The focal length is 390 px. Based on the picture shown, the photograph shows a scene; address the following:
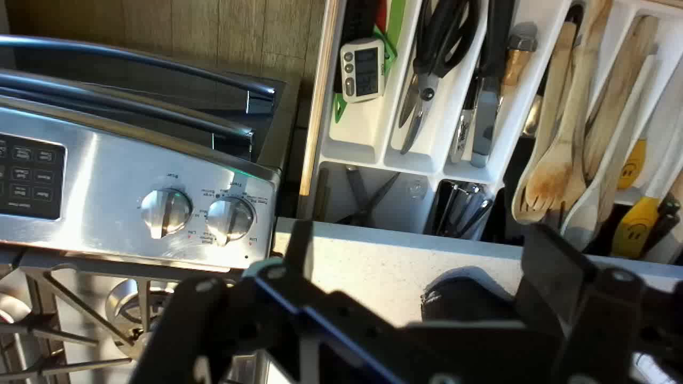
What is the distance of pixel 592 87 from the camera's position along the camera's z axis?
0.544 metres

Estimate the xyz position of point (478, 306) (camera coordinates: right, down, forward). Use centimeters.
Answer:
(17.4, 14.8, 51.0)

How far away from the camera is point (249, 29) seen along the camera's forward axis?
116.5cm

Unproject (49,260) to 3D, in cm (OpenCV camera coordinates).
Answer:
(-32.3, 7.4, 43.0)

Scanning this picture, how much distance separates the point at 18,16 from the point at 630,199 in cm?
155.8

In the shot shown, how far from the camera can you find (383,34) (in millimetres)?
507

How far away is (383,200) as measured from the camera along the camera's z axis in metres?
0.623

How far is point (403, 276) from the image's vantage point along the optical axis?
52.3cm

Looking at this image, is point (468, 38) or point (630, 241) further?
point (630, 241)

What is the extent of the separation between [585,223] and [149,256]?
60.9cm

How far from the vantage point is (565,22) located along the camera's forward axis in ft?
1.683

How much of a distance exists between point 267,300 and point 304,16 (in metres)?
1.185

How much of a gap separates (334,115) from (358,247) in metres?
0.197

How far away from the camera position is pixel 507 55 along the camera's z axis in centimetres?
52.7

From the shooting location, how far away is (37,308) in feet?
1.560

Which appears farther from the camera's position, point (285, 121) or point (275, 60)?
point (275, 60)

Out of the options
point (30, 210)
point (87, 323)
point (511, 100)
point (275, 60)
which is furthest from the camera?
point (275, 60)

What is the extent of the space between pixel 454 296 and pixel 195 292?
454 mm

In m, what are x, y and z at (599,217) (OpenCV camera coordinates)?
(0.394, 0.037, 0.604)

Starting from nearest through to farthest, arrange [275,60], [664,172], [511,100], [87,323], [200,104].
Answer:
[87,323] < [511,100] < [664,172] < [200,104] < [275,60]

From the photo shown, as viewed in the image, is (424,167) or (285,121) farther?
(285,121)

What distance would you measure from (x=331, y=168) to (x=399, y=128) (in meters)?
0.120

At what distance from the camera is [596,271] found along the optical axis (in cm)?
12.5
